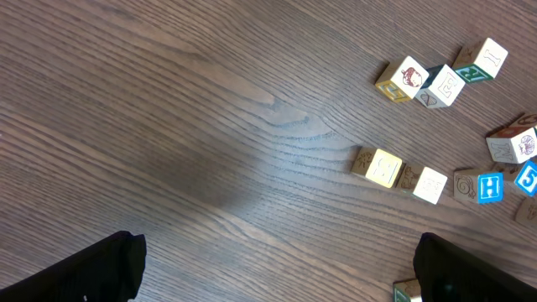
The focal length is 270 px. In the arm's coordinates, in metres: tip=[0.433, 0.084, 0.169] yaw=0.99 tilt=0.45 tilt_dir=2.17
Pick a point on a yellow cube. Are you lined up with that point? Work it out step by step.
Yellow cube: pixel (377, 166)
Spot straight below the gripper: (235, 178)
Error right in the image ~ 0.133 m
Error up in the image ~ 0.014 m
Image right, in the arm's axes = (cos(yaw), sin(yaw)) = (cos(0.99), sin(0.99)) = (0.549, 0.836)
Image up, in the arm's axes = (-sin(yaw), cos(yaw)) = (-0.836, 0.549)
Move = error right * image right + error up * image up = 0.133 * (0.549, 0.836) + 0.014 * (-0.836, 0.549) = (0.061, 0.119) m
Target = tip + move = (0.433, 0.084) + (0.061, 0.119) = (0.494, 0.203) m
Length of the move = sqrt(0.061**2 + 0.119**2) = 0.134 m
Lined up (within 0.02 m)? 0.134 >= 0.02, so no
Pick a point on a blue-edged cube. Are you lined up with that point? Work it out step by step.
Blue-edged cube: pixel (478, 188)
Spot straight below the gripper: (235, 178)
Error right in the image ~ 0.251 m
Error up in the image ~ -0.009 m
Image right, in the arm's axes = (cos(yaw), sin(yaw)) = (cos(0.99), sin(0.99)) = (0.549, 0.836)
Image up, in the arm's axes = (-sin(yaw), cos(yaw)) = (-0.836, 0.549)
Move = error right * image right + error up * image up = 0.251 * (0.549, 0.836) + (-0.009) * (-0.836, 0.549) = (0.145, 0.205) m
Target = tip + move = (0.433, 0.084) + (0.145, 0.205) = (0.578, 0.289) m
Length of the move = sqrt(0.145**2 + 0.205**2) = 0.251 m
Lined up (within 0.02 m)? 0.251 >= 0.02, so no
